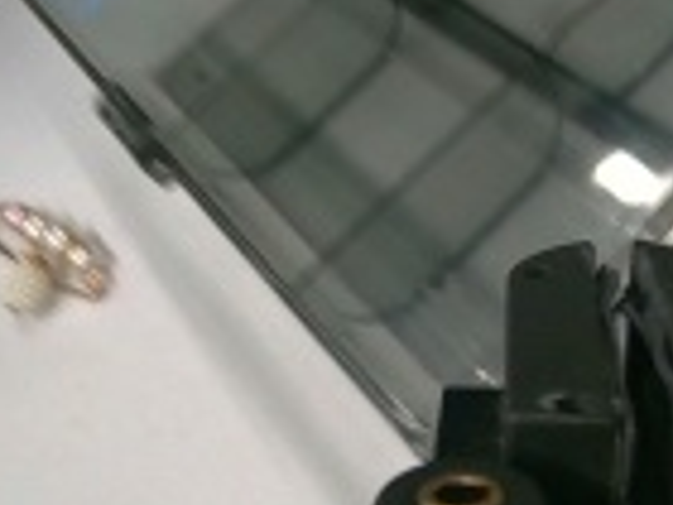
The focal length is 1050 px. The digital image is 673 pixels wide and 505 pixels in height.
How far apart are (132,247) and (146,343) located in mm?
30

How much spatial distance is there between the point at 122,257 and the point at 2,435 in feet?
0.16

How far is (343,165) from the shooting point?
23.5cm

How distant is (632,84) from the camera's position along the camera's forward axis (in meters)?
0.20

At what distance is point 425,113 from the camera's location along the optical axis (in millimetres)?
230

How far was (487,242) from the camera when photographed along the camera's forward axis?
0.20 meters

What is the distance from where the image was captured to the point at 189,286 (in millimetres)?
242

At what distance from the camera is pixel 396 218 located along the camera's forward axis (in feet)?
0.72

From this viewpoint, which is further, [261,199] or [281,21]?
[281,21]

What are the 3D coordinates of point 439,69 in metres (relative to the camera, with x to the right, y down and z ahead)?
(0.024, -0.041, 0.235)

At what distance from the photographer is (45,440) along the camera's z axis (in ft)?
0.79

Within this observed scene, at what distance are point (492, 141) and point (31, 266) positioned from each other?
11.6 cm

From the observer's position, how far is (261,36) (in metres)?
0.28

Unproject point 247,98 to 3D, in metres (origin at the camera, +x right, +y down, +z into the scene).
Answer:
(-0.021, -0.038, 0.265)

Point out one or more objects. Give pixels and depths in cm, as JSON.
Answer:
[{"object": "box", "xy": [545, 12], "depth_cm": 22.7}]

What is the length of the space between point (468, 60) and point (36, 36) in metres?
0.16
